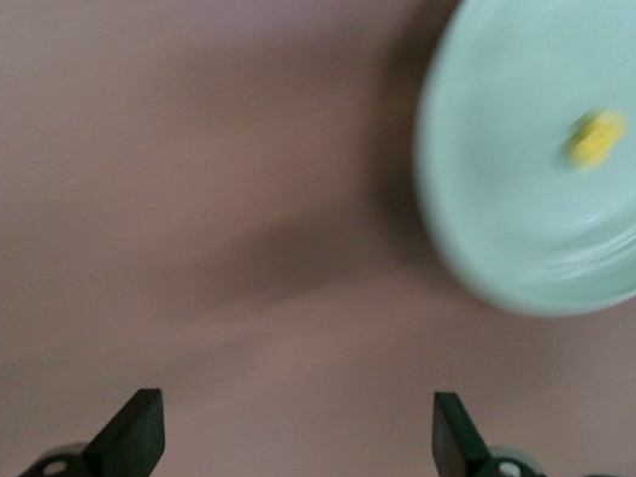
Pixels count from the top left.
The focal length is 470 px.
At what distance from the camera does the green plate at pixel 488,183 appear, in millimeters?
224

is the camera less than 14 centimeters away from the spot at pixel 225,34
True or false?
false

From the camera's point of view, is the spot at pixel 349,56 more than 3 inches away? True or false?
true

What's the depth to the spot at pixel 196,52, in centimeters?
18.7

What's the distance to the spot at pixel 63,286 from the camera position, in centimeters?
21.7

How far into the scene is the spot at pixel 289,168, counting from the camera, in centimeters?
21.2

